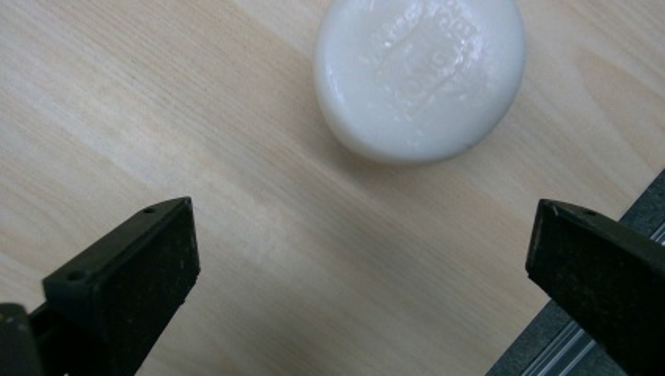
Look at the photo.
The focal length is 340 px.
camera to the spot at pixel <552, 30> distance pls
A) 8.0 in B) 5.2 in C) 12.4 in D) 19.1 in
B
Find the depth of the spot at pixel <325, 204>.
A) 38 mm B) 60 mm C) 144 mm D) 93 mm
C
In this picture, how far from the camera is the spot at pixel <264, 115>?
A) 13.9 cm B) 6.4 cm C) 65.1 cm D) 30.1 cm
A
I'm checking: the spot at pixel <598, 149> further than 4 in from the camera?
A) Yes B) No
A
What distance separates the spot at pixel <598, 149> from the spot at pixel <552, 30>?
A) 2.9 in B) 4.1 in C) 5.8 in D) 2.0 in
D
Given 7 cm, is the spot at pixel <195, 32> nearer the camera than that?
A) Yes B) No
B
